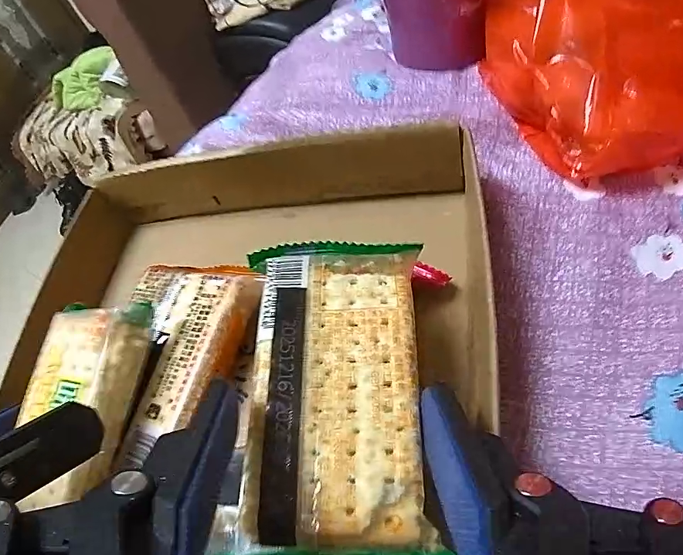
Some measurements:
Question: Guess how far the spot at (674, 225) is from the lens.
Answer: 16.2 cm

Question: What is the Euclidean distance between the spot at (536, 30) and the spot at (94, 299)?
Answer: 26.2 cm

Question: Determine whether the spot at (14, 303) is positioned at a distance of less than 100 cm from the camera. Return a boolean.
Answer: False

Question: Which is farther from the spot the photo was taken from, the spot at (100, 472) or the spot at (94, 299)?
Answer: The spot at (94, 299)

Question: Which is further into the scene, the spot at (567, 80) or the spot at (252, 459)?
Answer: The spot at (567, 80)

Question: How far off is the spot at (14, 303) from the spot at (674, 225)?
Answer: 230.0 cm

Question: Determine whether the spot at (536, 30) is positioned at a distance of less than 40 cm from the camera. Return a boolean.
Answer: True

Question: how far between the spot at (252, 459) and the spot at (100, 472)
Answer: 6.7 cm

